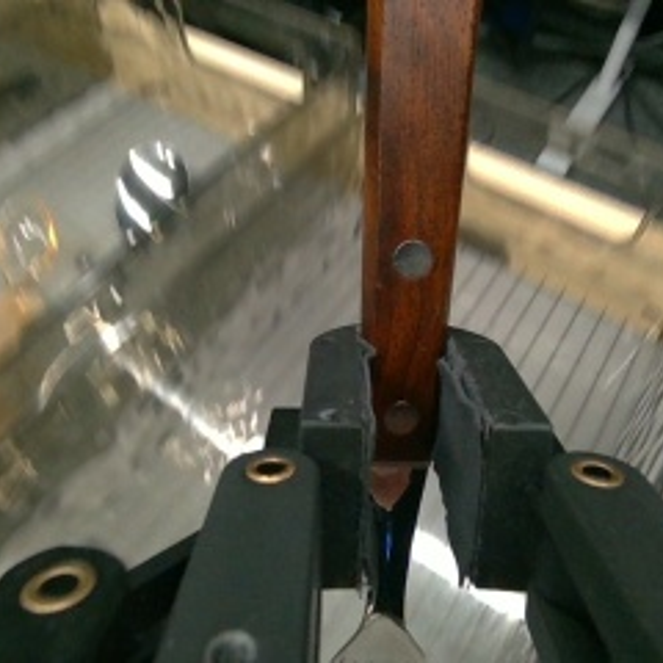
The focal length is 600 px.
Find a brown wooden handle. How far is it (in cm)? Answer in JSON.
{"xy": [424, 31], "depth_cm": 7.2}
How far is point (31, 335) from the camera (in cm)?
17.8
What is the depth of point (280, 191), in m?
0.259
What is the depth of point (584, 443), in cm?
24.2
